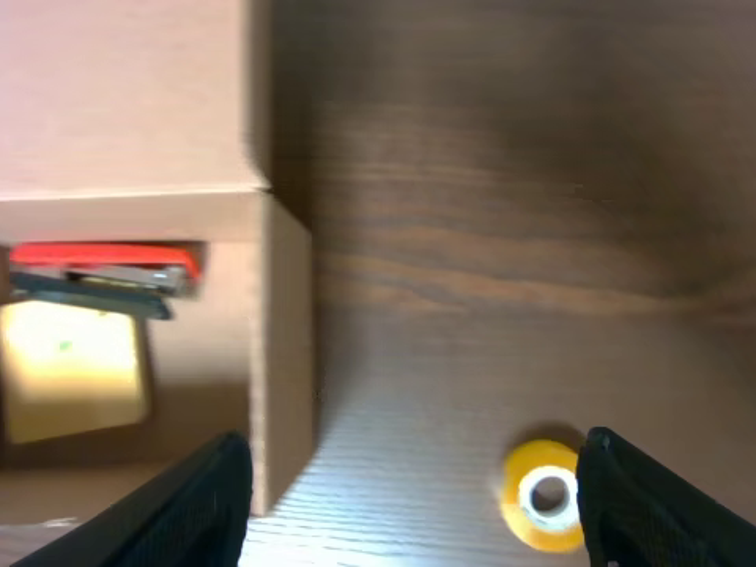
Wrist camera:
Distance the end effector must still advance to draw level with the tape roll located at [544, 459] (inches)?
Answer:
Roughly 5.7 inches ahead of the tips.
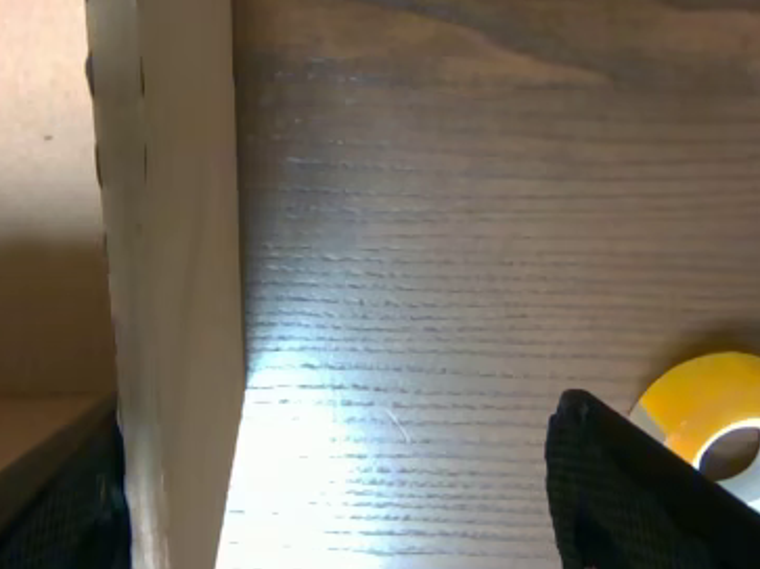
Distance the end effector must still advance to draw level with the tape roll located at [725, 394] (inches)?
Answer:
Roughly 2.7 inches ahead of the tips.
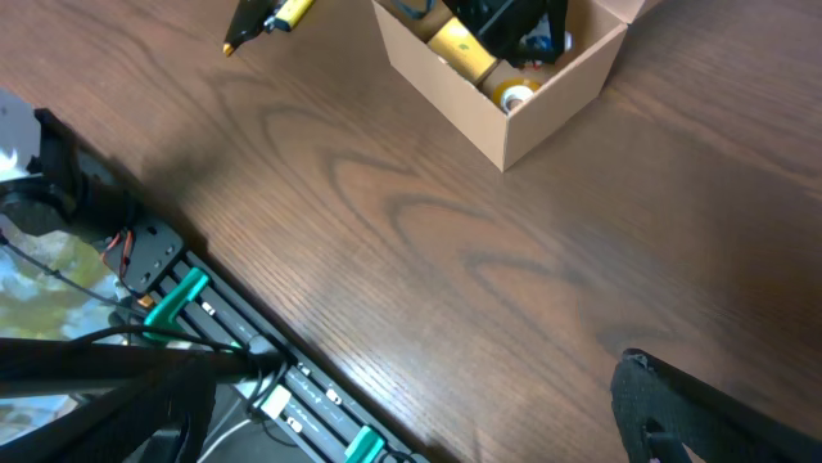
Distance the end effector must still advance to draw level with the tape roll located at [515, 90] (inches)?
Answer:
Roughly 15.0 inches ahead of the tips.
